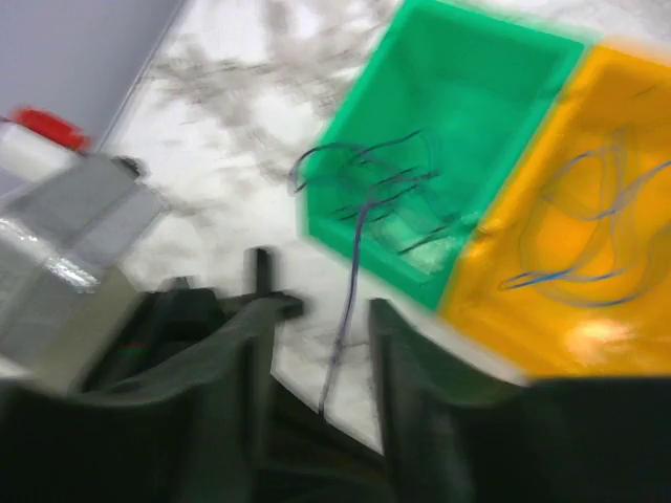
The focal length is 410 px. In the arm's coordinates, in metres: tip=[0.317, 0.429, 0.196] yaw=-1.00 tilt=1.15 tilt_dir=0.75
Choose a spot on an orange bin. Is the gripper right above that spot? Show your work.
Orange bin: pixel (503, 314)
Going straight down, the gripper lands at: (418, 332)
Gap right in the image ≈ 0.061 m
Gap up in the image ≈ 0.007 m
Image right, in the arm's axes = (cos(yaw), sin(yaw)) = (cos(-1.00), sin(-1.00)) = (0.540, -0.841)
Image up, in the arm's axes = (-sin(yaw), cos(yaw)) = (0.841, 0.540)
Move = gap right · image right + gap up · image up = 0.061 · (0.540, -0.841) + 0.007 · (0.841, 0.540) = (0.039, -0.048) m
New position = tip + move = (0.317, 0.429) + (0.039, -0.048) = (0.356, 0.381) m
Length of the move = √(0.039² + (-0.048)²) = 0.062 m
Lined up (within 0.02 m)? 0.062 ≥ 0.02, so no
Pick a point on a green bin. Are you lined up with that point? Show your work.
Green bin: pixel (366, 252)
Going straight down, the gripper lands at: (418, 332)
Gap right in the image ≈ -0.024 m
Gap up in the image ≈ 0.053 m
Image right, in the arm's axes = (cos(yaw), sin(yaw)) = (cos(-1.00), sin(-1.00)) = (0.540, -0.841)
Image up, in the arm's axes = (-sin(yaw), cos(yaw)) = (0.841, 0.540)
Move = gap right · image right + gap up · image up = -0.024 · (0.540, -0.841) + 0.053 · (0.841, 0.540) = (0.032, 0.049) m
New position = tip + move = (0.317, 0.429) + (0.032, 0.049) = (0.349, 0.478) m
Length of the move = √(0.032² + 0.049²) = 0.059 m
Lined up (within 0.02 m)? 0.059 ≥ 0.02, so no
